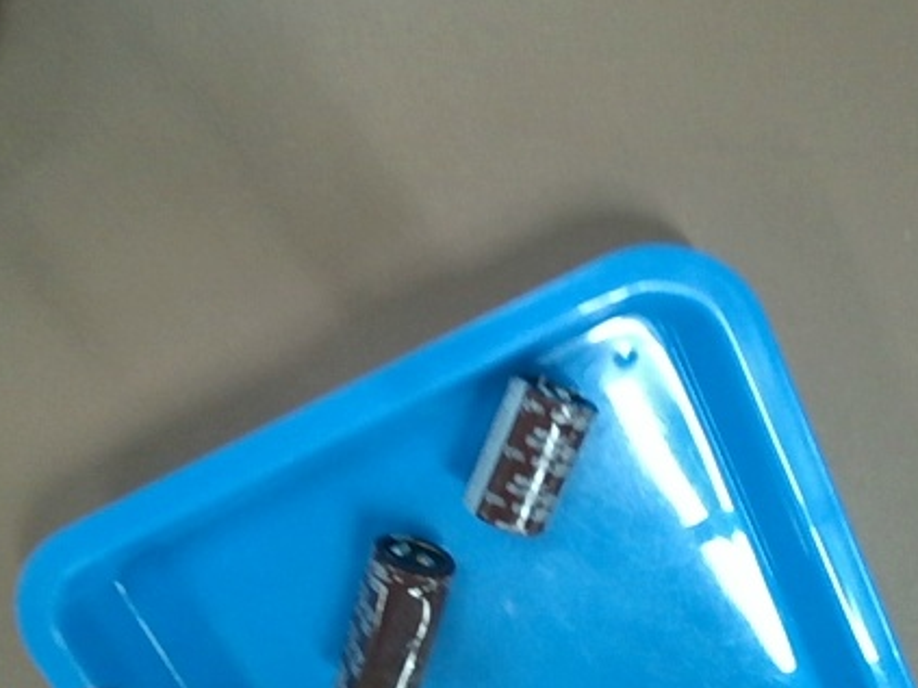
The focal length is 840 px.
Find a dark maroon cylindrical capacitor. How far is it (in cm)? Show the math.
Pixel: (409, 574)
Edges: (354, 620), (431, 643)
Span in the image = √((431 - 354)² + (643 - 620)²) = 80 px
Physical span ≈ 2.7 cm
Depth = focal length × physical span / span in the image = 840 × 2.7 / 80 = 28.4 cm
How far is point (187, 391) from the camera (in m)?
0.288
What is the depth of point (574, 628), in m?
0.307
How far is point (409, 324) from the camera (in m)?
0.280
